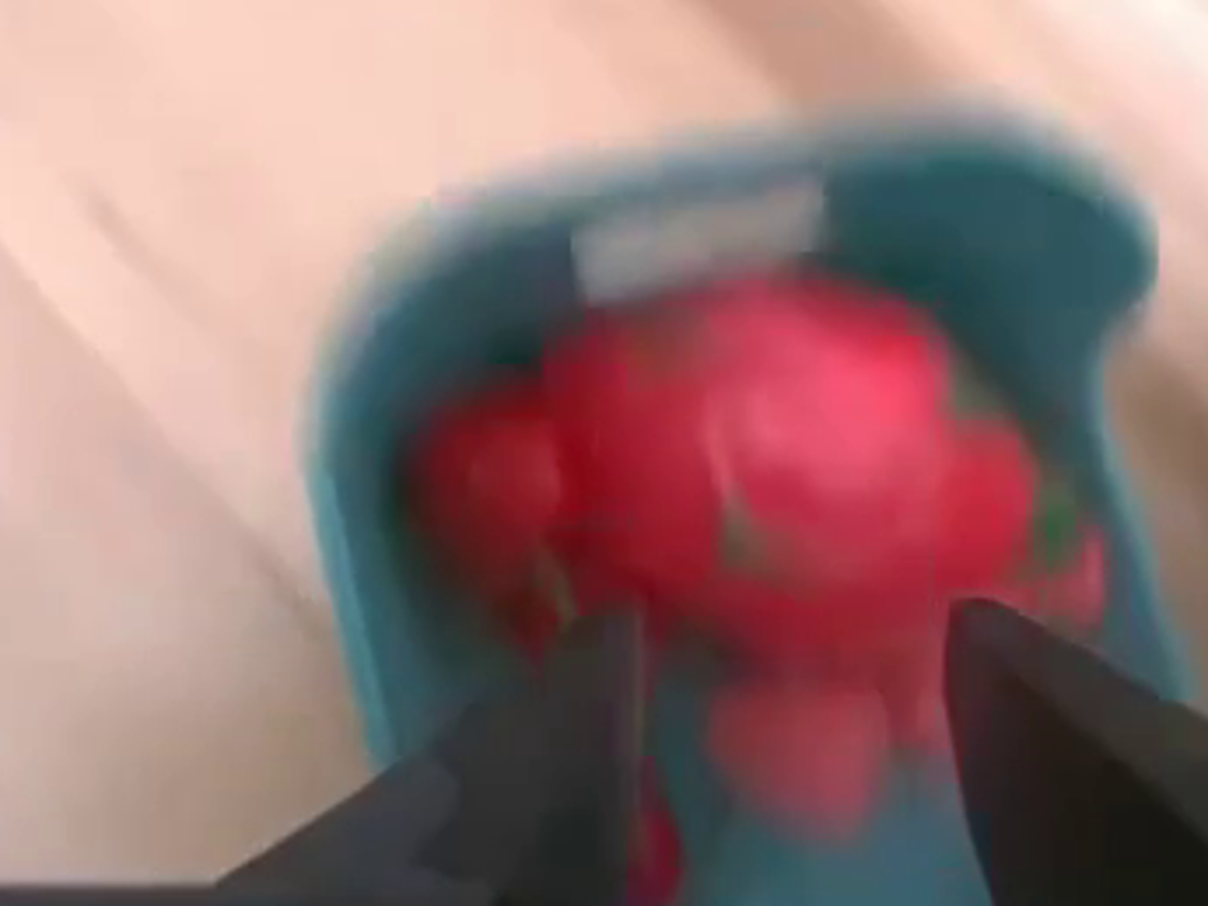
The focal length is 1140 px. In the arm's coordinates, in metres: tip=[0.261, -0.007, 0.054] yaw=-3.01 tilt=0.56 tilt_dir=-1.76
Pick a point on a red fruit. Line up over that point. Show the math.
Red fruit: pixel (800, 732)
Where the gripper would land: (739, 632)
Offset right in the image ~ 0.012 m
Offset up in the image ~ -0.014 m
Image right, in the arm's axes = (cos(yaw), sin(yaw)) = (cos(-3.01), sin(-3.01)) = (-0.991, -0.131)
Image up, in the arm's axes = (-sin(yaw), cos(yaw)) = (0.131, -0.991)
Move = offset right * image right + offset up * image up = 0.012 * (-0.991, -0.131) + (-0.014) * (0.131, -0.991) = (-0.014, 0.012) m
Target = tip + move = (0.261, -0.007) + (-0.014, 0.012) = (0.247, 0.005) m
Length of the move = sqrt((-0.014)**2 + 0.012**2) = 0.018 m
Lined up to begin with (within 0.02 m)? 0.018 < 0.02, so yes
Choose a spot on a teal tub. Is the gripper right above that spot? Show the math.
Teal tub: pixel (947, 208)
Where the gripper would land: (739, 632)
Offset right in the image ~ 0.024 m
Offset up in the image ~ 0.053 m
Image right, in the arm's axes = (cos(yaw), sin(yaw)) = (cos(-3.01), sin(-3.01)) = (-0.991, -0.131)
Image up, in the arm's axes = (-sin(yaw), cos(yaw)) = (0.131, -0.991)
Move = offset right * image right + offset up * image up = 0.024 * (-0.991, -0.131) + 0.053 * (0.131, -0.991) = (-0.017, -0.056) m
Target = tip + move = (0.261, -0.007) + (-0.017, -0.056) = (0.244, -0.063) m
Length of the move = sqrt((-0.017)**2 + (-0.056)**2) = 0.059 m
Lined up (within 0.02 m)? 0.059 >= 0.02, so no
